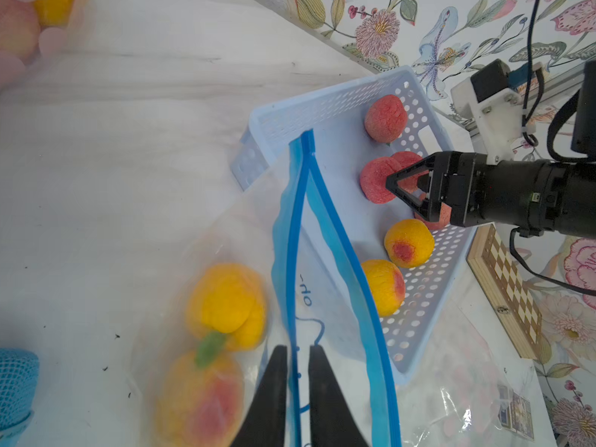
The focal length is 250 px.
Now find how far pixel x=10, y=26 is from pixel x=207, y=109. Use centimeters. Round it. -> 14cm
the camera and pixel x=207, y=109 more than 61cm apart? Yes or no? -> No
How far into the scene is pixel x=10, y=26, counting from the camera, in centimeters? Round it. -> 16cm
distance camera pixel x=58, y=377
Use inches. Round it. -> 6in
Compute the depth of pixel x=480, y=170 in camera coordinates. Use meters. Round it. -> 0.23m
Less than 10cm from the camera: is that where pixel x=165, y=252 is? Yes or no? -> No
